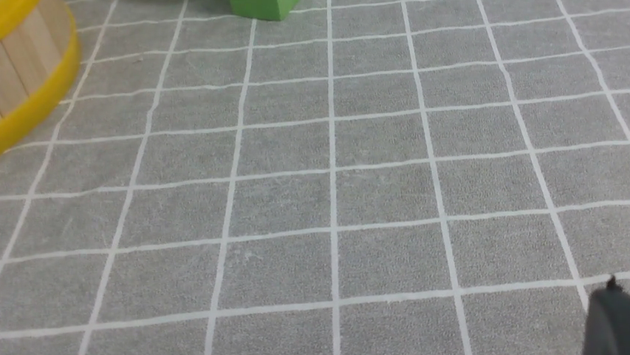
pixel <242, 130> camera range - 13.8 inches
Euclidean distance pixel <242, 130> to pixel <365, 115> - 2.5 inches
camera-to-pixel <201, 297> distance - 10.7 inches
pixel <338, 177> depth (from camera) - 12.3 inches
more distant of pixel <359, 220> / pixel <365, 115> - pixel <365, 115>
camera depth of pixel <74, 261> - 11.7 inches
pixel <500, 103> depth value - 13.3 inches
